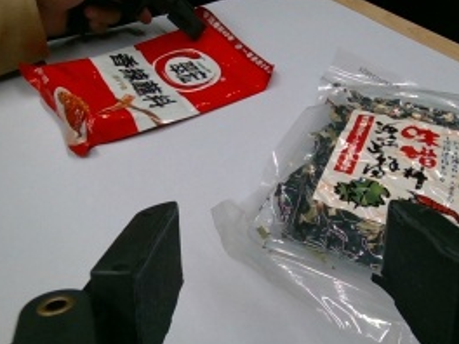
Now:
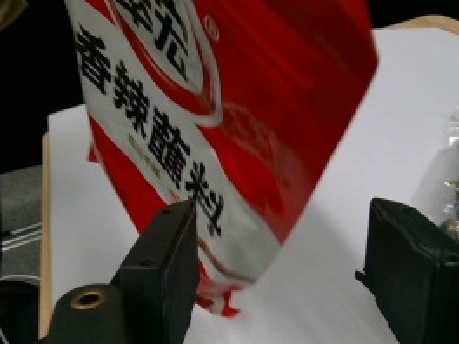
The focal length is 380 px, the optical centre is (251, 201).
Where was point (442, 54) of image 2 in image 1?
[325, 22]
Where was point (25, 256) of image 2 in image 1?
out of view
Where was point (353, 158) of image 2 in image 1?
[235, 115]
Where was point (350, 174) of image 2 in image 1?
[230, 129]
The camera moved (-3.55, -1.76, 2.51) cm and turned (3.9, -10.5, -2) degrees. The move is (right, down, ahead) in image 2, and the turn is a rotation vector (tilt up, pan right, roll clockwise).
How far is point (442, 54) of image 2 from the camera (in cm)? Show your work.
In image 1: (325, 22)
Lens distortion: small
Without the rotation = (325, 22) rotated by (-3.9, 10.5, 2) degrees = (403, 48)
Shift in x = 403 − 442 = -39 px
Pixels from centre = 403 − 251 = 152 px
Depth = (focal length × move right − pixels from centre × move ahead) / shift = (380 × (-3.55) − 152 × 2.51) / (-39) = (-1349 − 381.52) / (-39) = -1730.52 / (-39) = 44.4 cm
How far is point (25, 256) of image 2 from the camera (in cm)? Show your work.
In image 1: out of view, so can't triangulate
Depth ≈ 120.7 cm
